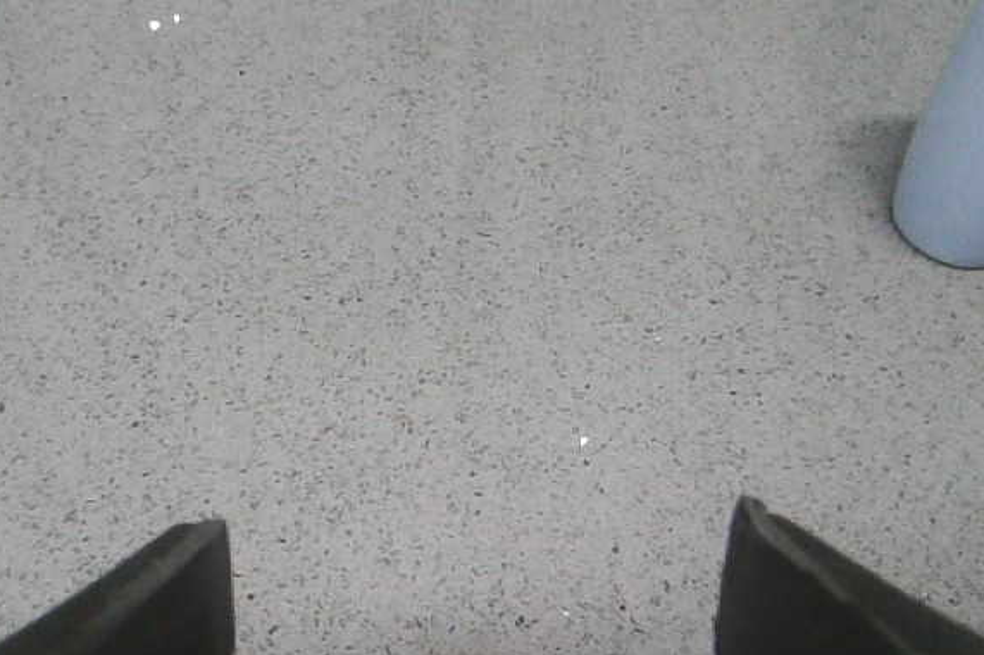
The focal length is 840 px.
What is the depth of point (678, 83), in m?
0.420
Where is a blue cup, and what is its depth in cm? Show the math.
Location: (959, 207)
Edges: (959, 40), (959, 266)
Size in pixels = 266 − 40 = 226 px
True size ≈ 9.2 cm
Distance = focal length × true size ÷ size in pixels = 840 × 9.2 ÷ 226 = 34.2 cm
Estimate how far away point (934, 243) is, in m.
0.353
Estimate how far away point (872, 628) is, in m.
0.080
